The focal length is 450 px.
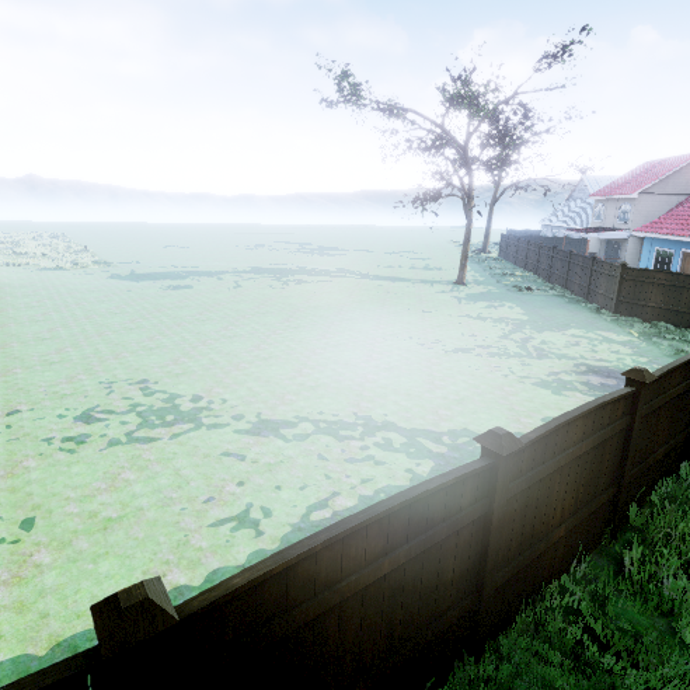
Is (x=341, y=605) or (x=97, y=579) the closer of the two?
(x=341, y=605)

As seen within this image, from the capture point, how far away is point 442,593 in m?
4.16

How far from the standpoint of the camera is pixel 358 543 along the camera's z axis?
3.26m

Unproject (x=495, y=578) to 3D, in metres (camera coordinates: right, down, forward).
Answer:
(1.46, 2.24, 4.56)

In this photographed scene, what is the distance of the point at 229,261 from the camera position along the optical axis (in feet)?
117

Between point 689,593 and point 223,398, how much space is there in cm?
869

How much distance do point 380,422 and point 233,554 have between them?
175 inches

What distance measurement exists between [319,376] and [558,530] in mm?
7601

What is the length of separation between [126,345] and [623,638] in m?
13.5

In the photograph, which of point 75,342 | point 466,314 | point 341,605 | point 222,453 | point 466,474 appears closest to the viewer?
point 341,605

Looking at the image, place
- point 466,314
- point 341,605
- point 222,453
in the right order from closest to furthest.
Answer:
point 341,605, point 222,453, point 466,314

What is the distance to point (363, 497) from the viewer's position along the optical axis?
7356 mm

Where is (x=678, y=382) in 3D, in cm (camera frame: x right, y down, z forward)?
(519, 56, 706)

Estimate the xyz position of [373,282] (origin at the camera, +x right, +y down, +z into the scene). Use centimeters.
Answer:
(177, -393, 2755)

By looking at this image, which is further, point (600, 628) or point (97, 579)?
point (97, 579)

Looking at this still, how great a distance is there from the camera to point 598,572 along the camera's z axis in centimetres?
608

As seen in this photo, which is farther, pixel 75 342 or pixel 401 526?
pixel 75 342

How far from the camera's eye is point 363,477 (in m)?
7.86

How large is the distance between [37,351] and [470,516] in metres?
13.6

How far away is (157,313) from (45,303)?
509cm

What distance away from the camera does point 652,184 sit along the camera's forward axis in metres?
33.5

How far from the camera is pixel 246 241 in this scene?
53.4 m

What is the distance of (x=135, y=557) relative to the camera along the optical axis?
600 cm
